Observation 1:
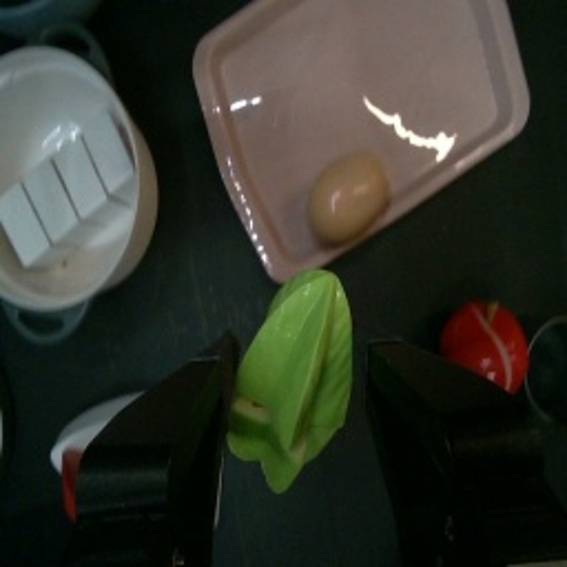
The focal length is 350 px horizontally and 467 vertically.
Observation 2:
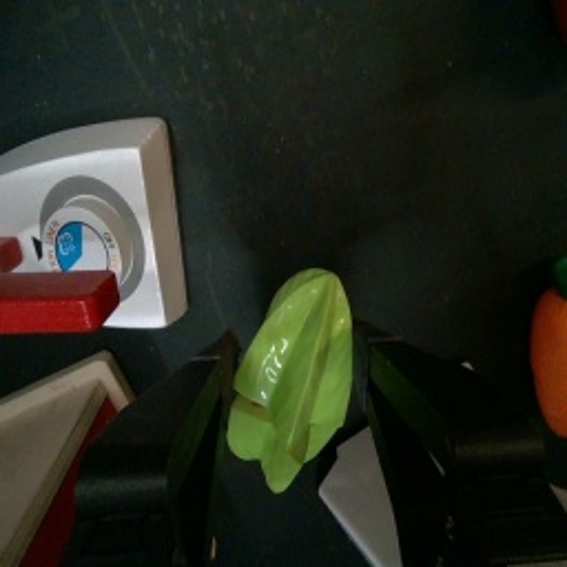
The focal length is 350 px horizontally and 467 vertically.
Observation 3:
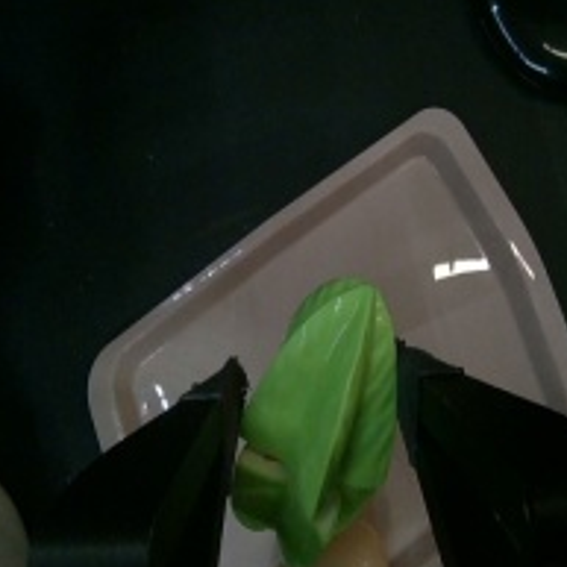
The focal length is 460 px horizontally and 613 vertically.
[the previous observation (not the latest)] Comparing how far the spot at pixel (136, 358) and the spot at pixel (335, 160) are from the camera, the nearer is the spot at pixel (335, 160).
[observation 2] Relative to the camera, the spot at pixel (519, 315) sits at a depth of 188 mm.
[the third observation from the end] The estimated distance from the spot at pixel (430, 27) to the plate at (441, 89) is 39 mm.
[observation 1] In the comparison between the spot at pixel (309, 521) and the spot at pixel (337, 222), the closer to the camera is the spot at pixel (337, 222).
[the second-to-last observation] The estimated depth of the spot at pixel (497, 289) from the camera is 183 mm.
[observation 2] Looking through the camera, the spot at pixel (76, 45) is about 143 mm away.
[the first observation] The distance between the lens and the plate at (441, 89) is 285 mm.
